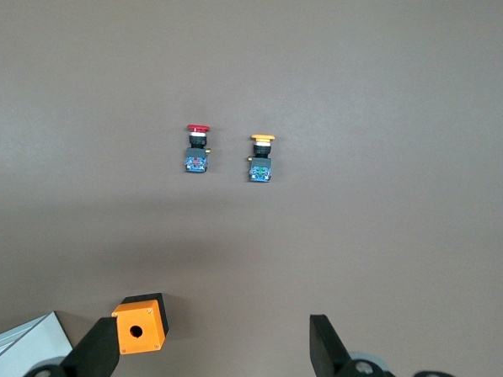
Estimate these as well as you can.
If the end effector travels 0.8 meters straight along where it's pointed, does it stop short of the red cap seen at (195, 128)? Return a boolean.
False

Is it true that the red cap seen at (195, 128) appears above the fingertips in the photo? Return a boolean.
True.

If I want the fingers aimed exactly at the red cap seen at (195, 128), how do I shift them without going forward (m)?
Left 0.051 meters and up 0.138 meters.

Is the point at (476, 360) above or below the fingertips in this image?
Below.

